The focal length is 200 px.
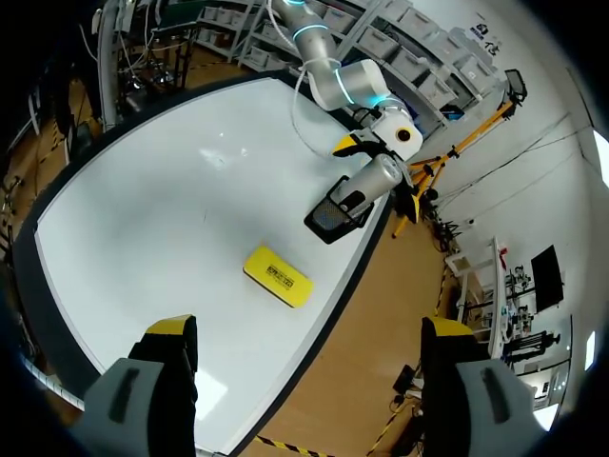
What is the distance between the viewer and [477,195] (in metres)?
1.78

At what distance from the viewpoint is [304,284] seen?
311 millimetres

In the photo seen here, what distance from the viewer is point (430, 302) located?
5.433 ft

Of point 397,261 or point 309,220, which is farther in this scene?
point 397,261

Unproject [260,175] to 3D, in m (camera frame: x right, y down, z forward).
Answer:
(-0.099, -0.116, 0.385)

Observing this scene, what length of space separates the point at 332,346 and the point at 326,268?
96.4 cm

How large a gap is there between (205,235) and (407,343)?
1.72 meters

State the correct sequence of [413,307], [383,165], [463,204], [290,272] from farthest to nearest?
[463,204] > [413,307] > [290,272] > [383,165]

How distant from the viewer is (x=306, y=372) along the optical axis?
96.3cm

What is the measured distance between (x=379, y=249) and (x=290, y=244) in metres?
1.35

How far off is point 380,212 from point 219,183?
39.5cm

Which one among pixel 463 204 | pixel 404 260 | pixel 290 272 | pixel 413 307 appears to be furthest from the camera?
pixel 463 204

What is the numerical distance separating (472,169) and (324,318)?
2420mm

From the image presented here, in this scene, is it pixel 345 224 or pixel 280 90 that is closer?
pixel 345 224

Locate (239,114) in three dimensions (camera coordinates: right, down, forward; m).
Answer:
(-0.179, -0.303, 0.427)

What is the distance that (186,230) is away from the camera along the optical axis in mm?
281

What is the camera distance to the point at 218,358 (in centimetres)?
23.0

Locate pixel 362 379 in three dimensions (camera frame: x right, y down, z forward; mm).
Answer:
(362, 1003, 1074)

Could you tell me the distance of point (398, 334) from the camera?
1.34 m

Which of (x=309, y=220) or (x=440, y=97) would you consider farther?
(x=440, y=97)

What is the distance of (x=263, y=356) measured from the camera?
26.1 centimetres

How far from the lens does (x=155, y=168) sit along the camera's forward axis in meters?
0.28

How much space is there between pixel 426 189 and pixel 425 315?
1261 millimetres
